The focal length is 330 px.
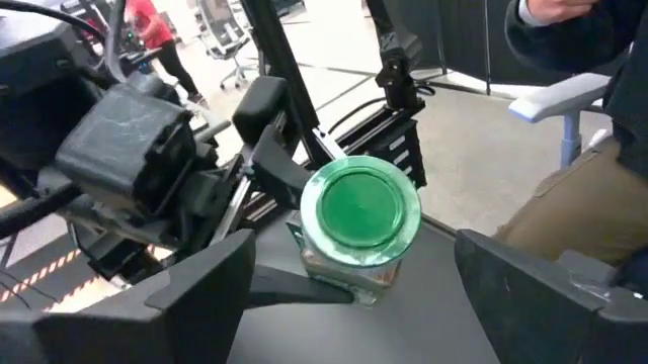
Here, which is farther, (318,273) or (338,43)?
(338,43)

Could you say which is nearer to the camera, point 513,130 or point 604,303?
point 604,303

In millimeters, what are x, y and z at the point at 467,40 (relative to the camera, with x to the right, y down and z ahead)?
(930, -958, 2159)

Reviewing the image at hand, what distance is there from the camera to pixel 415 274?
412 mm

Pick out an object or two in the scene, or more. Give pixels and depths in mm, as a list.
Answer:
- green lid (359, 207): 118 mm

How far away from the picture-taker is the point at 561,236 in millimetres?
559

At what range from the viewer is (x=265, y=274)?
0.159 metres

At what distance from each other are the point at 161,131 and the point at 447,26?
2.528m

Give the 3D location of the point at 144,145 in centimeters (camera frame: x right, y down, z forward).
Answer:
(-7.5, -1.6, 13.3)

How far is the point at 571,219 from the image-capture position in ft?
1.818

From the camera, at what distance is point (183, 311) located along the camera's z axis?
0.205ft

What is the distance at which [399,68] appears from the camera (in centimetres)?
62.6

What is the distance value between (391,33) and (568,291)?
0.617 meters

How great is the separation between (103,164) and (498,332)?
145 mm

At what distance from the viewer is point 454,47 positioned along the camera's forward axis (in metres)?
2.289

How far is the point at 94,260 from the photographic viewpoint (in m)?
0.429

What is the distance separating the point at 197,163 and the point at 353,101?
9.041ft
